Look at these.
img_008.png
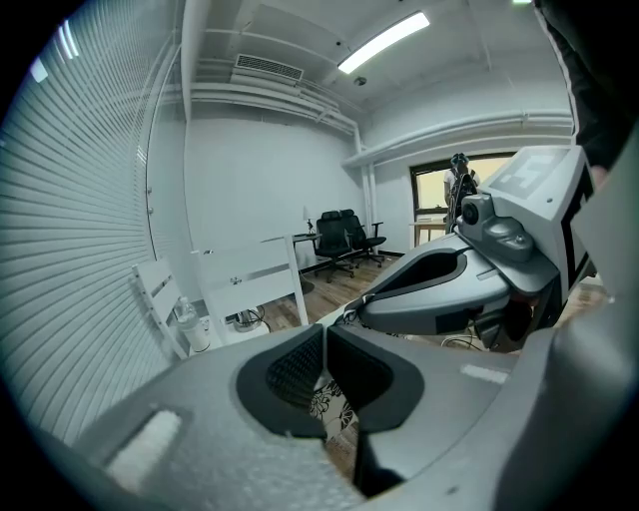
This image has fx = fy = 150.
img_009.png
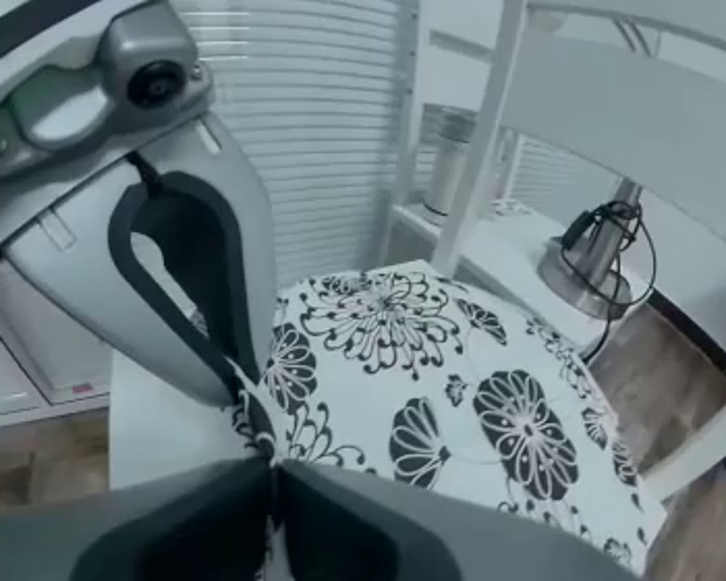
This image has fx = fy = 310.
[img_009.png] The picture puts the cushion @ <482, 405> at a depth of 0.23 meters.
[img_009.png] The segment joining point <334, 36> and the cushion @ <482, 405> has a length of 0.56 meters.
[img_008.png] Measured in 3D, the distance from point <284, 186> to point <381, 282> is 2.46 meters.
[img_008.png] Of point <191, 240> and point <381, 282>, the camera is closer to point <381, 282>.
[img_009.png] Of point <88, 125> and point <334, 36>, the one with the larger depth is point <334, 36>.
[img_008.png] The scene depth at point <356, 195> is 3.29 meters.
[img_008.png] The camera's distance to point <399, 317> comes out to 0.09 meters.
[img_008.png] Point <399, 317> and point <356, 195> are 3.54 meters apart.
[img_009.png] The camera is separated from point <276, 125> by 0.49 meters.
